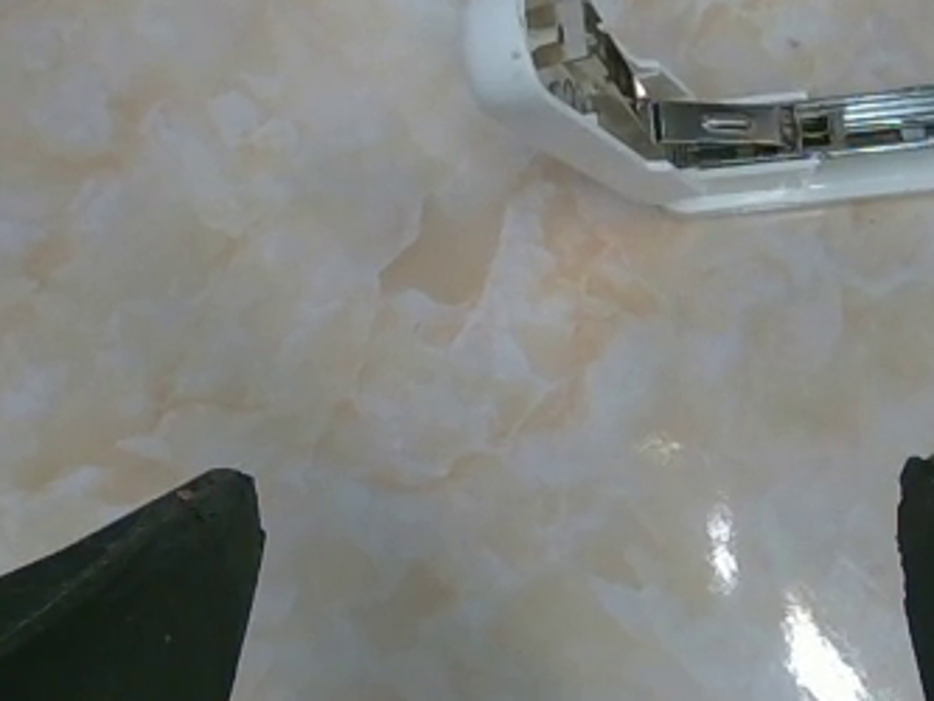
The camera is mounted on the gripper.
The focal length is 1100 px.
How far does the small white stapler near 610,113 sit from the gripper fingertips? around 122 millimeters
